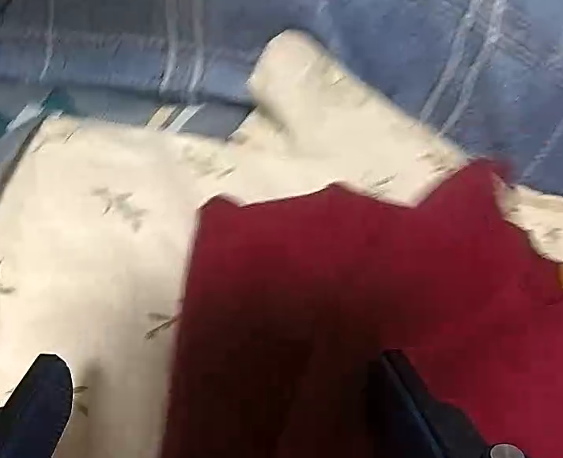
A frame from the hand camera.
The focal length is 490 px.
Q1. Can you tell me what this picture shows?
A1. A dark red cloth lies on cream printed fabric, with blue striped fabric behind it and dark gripper fingers at the bottom edge.

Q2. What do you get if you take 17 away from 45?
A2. Taking 17 away from 45 leaves 28.

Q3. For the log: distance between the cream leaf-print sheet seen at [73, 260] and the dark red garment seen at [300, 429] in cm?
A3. ~9.4 centimeters

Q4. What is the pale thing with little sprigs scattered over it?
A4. It is a piece of cream fabric with a small leafy print.

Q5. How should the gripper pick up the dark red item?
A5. Pinch a raised fold and lift gently.

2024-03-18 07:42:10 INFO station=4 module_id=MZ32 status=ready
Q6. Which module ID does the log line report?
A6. The log line reports module ID MZ32.

